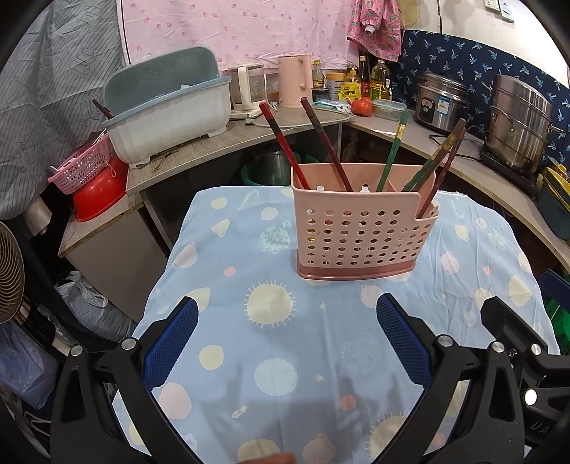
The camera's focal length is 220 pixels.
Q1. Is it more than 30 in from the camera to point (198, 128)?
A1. nope

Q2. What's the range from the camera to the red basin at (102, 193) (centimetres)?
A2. 51.0

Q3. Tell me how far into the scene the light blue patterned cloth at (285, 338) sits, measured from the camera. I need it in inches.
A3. 9.5

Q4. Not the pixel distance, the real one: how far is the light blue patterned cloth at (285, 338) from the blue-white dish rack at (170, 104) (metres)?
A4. 0.600

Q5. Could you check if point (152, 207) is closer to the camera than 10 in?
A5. nope

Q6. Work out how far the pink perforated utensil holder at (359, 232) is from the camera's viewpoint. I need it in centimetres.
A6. 24.3

